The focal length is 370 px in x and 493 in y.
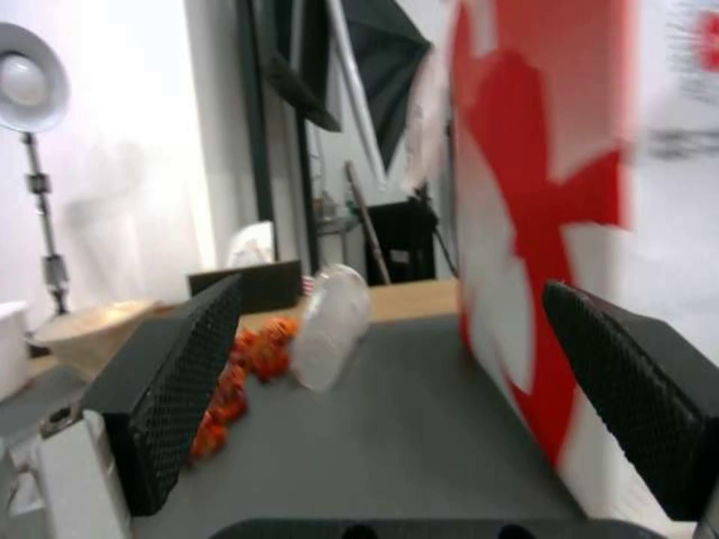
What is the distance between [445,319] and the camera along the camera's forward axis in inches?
22.58

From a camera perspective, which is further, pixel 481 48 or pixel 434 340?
pixel 434 340

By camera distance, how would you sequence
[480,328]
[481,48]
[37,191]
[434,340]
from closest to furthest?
[481,48] < [480,328] < [434,340] < [37,191]

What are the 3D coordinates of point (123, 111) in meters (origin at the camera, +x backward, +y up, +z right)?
(-0.843, 0.274, -0.556)

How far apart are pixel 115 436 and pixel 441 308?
1.960ft

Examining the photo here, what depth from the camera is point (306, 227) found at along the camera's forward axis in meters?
1.50

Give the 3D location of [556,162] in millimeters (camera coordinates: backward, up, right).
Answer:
(-207, 46, 111)

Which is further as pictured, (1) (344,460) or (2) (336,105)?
(2) (336,105)

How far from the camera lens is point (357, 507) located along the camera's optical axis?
24.9 centimetres

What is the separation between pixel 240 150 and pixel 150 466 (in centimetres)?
106.8

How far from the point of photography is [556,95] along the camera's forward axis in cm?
20.2

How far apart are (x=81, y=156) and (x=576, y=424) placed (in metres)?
1.06

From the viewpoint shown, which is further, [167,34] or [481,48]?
[167,34]

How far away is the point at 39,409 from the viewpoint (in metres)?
0.48

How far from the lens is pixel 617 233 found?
0.17 metres

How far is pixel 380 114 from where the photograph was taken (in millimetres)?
1320

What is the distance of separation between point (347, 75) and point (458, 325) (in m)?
0.94

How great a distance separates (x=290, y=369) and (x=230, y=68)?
0.80 meters

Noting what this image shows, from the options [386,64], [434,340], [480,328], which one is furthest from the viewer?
[386,64]

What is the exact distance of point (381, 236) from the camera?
276.7 centimetres

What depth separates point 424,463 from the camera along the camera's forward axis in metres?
0.28

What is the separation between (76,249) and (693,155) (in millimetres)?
1128

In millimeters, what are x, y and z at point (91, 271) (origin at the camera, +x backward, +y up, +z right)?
(-900, -5, -672)
